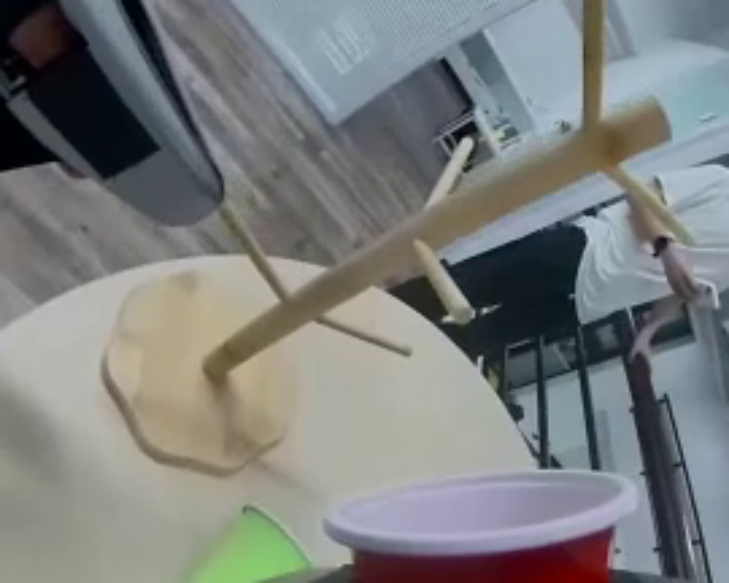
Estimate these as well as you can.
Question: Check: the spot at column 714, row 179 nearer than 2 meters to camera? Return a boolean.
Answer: true

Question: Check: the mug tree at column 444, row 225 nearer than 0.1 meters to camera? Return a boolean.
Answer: false

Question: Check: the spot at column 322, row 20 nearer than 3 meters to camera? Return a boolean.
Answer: true

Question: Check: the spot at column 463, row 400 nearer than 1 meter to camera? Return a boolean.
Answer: true

